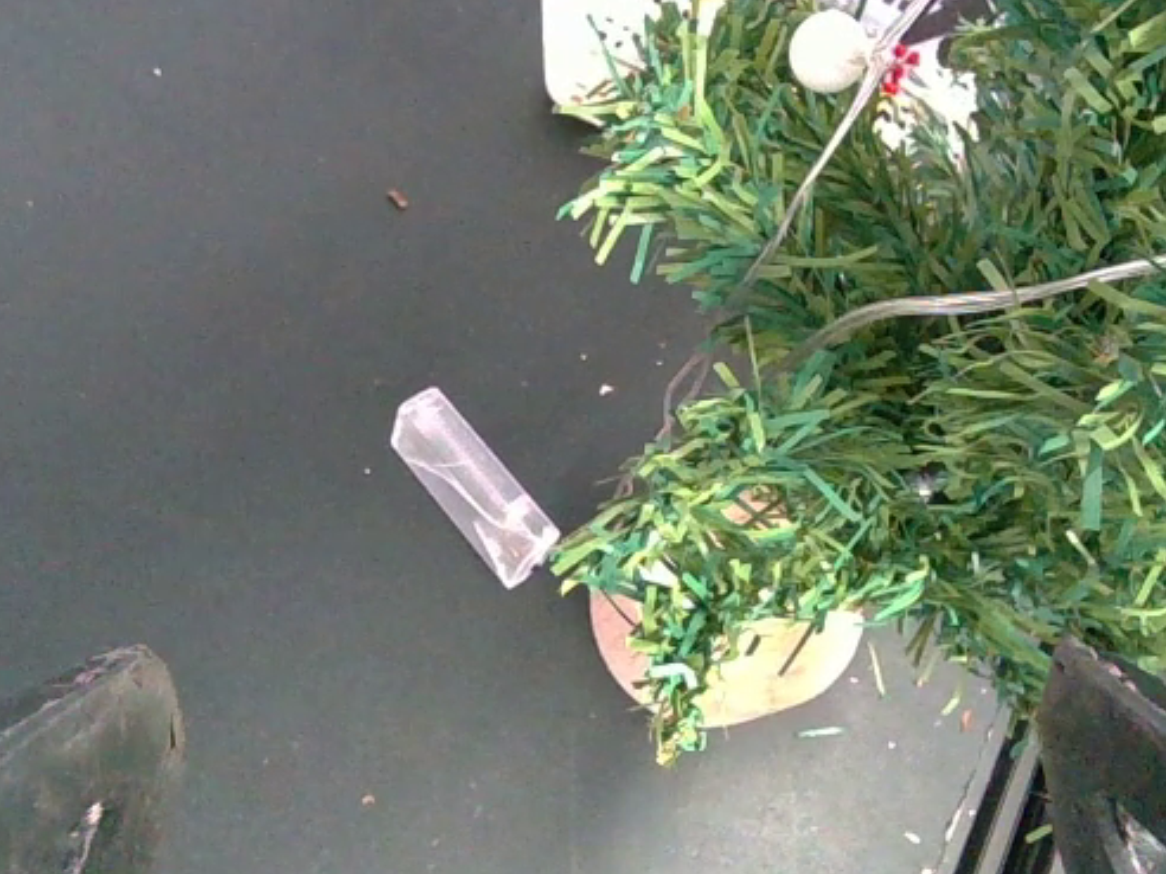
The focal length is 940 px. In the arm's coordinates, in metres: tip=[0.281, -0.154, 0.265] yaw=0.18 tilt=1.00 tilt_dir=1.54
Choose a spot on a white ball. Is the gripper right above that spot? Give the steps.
White ball: at (830, 41)
Where the gripper would land: (383, 839)
Error right in the image ≈ 0.048 m
Error up in the image ≈ 0.130 m
Image right, in the arm's axes = (cos(yaw), sin(yaw)) = (cos(0.18), sin(0.18)) = (0.984, 0.179)
Image up, in the arm's axes = (-sin(yaw), cos(yaw)) = (-0.179, 0.984)
Move = error right * image right + error up * image up = 0.048 * (0.984, 0.179) + 0.130 * (-0.179, 0.984) = (0.024, 0.137) m
Goal = tip + move = (0.281, -0.154) + (0.024, 0.137) = (0.305, -0.017) m
Length of the move = sqrt(0.024^2 + 0.137^2) = 0.139 m
Lined up (within 0.02 m)? 0.139 >= 0.02, so no
